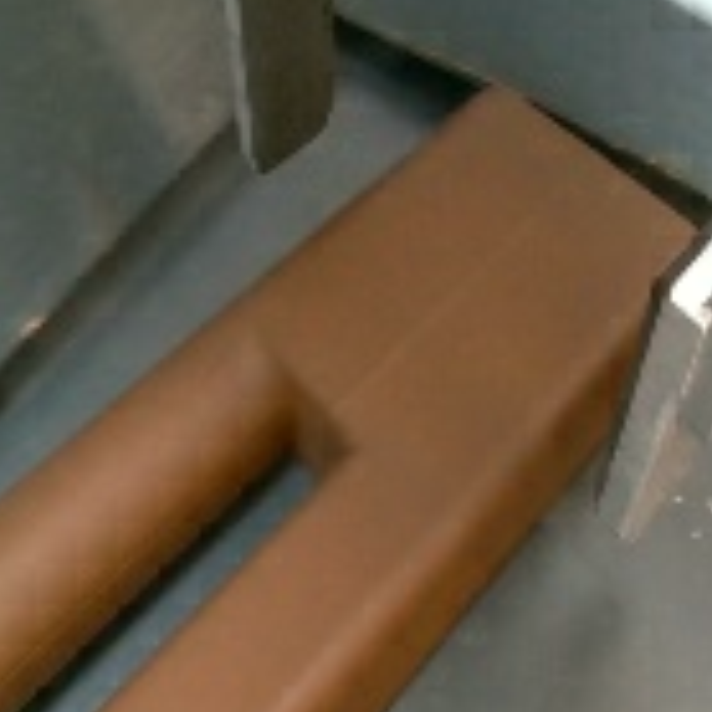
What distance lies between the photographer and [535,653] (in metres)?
0.14

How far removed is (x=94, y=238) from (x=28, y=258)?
0.01 metres

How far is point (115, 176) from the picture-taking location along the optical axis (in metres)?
0.19

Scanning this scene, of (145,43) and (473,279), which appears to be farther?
(145,43)

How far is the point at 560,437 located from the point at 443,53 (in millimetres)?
101

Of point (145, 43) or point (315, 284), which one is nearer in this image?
point (315, 284)

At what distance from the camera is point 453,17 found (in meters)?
0.21

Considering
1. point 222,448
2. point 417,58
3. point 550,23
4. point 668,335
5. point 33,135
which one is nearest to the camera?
point 668,335

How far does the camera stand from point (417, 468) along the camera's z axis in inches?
5.16

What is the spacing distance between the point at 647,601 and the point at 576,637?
0.01 metres

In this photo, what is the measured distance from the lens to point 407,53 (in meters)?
0.22

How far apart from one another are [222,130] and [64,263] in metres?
0.05

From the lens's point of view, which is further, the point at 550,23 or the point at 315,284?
the point at 550,23

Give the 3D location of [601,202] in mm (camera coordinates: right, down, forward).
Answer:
(50, -23, 163)

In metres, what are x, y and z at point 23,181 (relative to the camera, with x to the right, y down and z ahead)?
(-0.070, -0.027, 0.174)

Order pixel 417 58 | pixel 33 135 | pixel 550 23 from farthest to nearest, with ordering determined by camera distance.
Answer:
pixel 417 58 > pixel 550 23 > pixel 33 135

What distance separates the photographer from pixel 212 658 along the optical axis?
4.53 inches

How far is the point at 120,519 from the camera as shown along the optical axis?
13.4 centimetres

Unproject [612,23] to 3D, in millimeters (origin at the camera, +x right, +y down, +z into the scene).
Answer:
(61, -59, 194)

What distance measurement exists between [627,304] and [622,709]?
5.5cm

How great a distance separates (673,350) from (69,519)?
0.314 ft

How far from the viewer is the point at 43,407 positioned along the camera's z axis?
172 mm

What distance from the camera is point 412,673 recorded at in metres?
0.13
